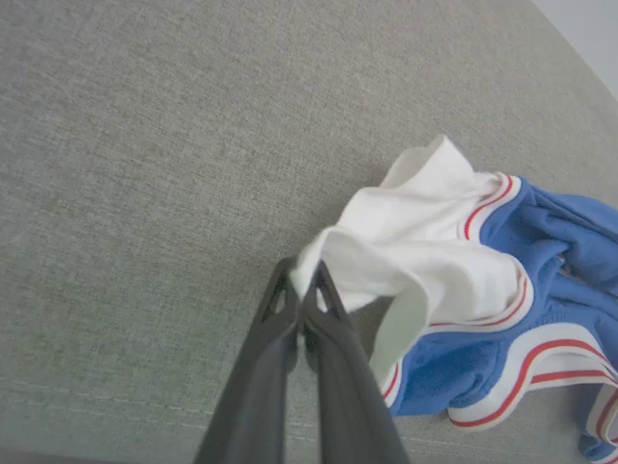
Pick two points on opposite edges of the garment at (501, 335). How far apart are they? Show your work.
Actual size ~ 13.3 cm
Opposite edges: (463, 428), (560, 195)
Size in pixels = sqrt((560 - 463)**2 + (428 - 195)**2) = 252 px
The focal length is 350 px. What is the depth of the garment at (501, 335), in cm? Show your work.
Distance = focal length * actual size / size in pixels = 350 * 13.3 / 252 = 18.5 cm
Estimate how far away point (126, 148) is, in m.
0.125
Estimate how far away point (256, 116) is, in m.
0.148
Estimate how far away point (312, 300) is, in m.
0.083
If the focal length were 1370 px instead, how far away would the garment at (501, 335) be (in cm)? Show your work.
Distance = focal length * actual size / size in pixels = 1370 * 13.3 / 252 = 72.3 cm
